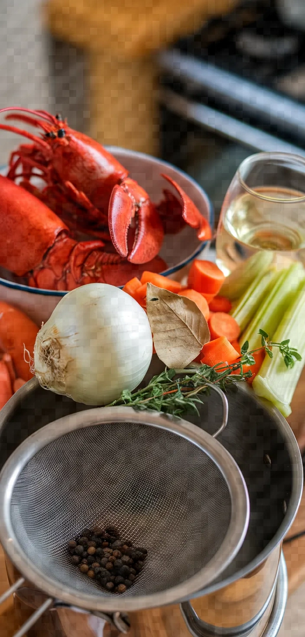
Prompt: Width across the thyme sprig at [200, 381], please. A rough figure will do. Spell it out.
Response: four centimetres

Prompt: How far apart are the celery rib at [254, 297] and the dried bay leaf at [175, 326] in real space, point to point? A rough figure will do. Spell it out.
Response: twelve centimetres

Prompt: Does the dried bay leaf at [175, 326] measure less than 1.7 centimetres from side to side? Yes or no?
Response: no

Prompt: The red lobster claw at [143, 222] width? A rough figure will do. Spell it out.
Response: five centimetres

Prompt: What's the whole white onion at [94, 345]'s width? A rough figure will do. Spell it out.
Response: nine centimetres

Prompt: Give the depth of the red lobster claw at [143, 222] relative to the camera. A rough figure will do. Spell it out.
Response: seventy-nine centimetres

